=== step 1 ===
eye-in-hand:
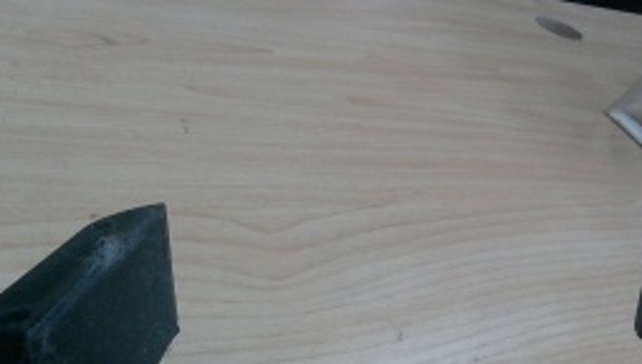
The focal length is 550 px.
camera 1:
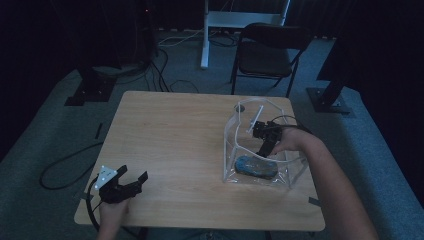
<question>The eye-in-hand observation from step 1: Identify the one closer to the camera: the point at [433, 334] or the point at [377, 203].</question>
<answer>point at [433, 334]</answer>
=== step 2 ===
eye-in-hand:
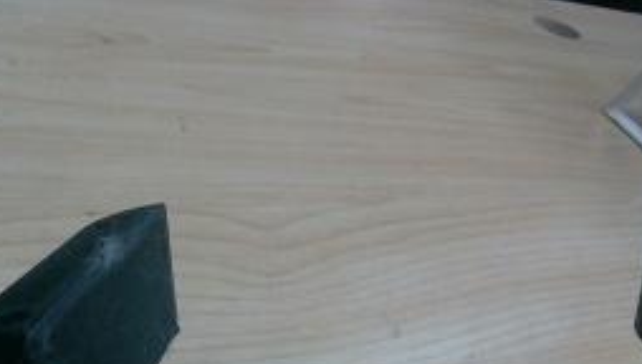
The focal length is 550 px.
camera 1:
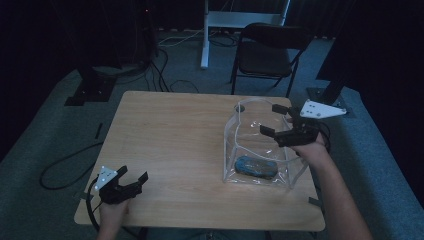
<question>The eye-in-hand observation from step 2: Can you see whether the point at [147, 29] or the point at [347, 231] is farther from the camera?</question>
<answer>point at [147, 29]</answer>
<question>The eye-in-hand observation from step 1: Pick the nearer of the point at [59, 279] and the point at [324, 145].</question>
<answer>point at [59, 279]</answer>
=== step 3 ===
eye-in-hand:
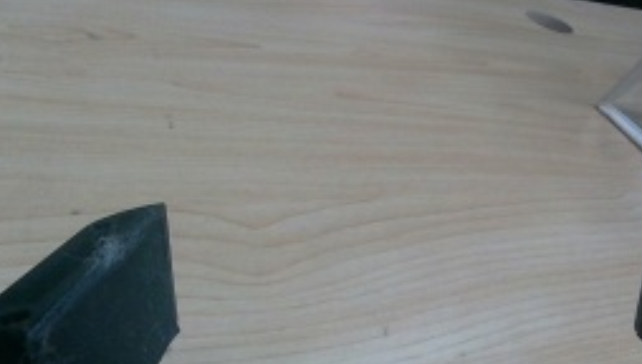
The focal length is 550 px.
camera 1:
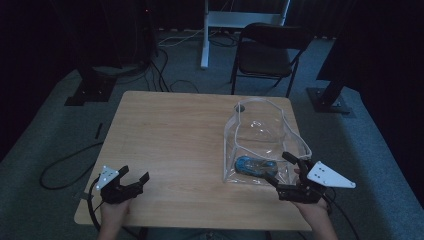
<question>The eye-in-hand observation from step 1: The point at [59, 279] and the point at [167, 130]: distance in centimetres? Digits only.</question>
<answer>19.7</answer>
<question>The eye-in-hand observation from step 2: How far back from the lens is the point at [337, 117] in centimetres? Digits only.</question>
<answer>30.7</answer>
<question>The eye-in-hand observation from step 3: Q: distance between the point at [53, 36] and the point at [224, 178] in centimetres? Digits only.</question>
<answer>14.1</answer>
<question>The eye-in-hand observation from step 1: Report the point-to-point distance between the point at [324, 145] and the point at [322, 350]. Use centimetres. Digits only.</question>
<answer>12.4</answer>
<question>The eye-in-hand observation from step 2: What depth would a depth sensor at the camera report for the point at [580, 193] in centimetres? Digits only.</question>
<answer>29.9</answer>
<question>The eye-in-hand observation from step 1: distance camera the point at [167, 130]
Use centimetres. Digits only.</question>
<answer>26.3</answer>
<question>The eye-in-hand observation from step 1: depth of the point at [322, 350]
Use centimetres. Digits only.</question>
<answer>18.3</answer>
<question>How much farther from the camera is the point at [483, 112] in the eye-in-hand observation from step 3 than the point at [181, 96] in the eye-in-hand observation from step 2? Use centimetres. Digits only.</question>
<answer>5.9</answer>
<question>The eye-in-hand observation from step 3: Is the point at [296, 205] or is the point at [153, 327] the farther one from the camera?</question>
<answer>point at [296, 205]</answer>
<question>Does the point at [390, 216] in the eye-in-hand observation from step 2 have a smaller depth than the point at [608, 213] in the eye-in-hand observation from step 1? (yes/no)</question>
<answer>Yes.</answer>
